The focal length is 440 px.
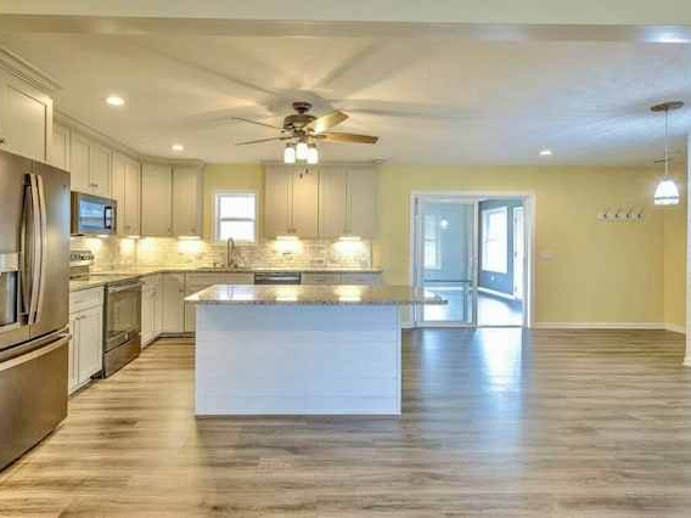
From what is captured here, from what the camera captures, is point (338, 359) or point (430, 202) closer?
point (338, 359)

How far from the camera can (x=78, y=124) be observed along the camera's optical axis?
13.6 feet

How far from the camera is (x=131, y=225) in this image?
18.2 feet

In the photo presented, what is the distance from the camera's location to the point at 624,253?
671 centimetres

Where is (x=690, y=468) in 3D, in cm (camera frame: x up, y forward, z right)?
(-118, 254, 193)

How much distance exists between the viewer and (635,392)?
12.5ft

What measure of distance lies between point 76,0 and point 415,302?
2.41m

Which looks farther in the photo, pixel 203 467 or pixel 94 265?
pixel 94 265

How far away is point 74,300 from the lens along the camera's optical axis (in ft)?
11.4

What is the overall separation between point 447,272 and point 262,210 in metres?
2.89

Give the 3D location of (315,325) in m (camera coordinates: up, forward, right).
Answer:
(-0.48, 3.20, -0.22)

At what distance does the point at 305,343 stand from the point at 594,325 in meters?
5.28

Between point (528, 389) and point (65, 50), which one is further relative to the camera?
point (528, 389)

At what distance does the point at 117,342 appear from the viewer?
4.22 metres

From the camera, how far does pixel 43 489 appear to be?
2202 millimetres

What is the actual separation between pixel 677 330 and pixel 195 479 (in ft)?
22.8

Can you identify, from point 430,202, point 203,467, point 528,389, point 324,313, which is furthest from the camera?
point 430,202

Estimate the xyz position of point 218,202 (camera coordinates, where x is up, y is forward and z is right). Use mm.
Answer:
(826, 6407, -1860)

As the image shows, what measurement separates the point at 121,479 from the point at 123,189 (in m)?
3.94

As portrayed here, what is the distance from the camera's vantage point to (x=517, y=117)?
13.5 ft

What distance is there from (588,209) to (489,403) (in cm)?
444

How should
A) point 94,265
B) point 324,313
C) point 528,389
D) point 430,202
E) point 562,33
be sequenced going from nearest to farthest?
point 562,33, point 324,313, point 528,389, point 94,265, point 430,202

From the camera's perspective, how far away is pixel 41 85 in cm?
300
